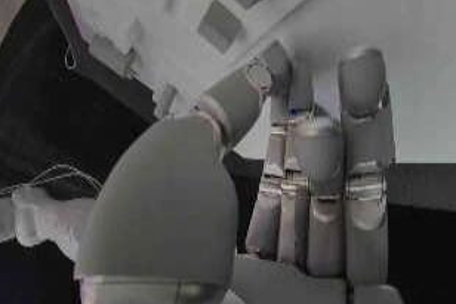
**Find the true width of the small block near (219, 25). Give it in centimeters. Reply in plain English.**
The width of the small block near (219, 25) is 2.0 cm.

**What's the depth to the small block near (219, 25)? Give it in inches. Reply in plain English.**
Looking through the camera, the small block near (219, 25) is about 4.2 in away.

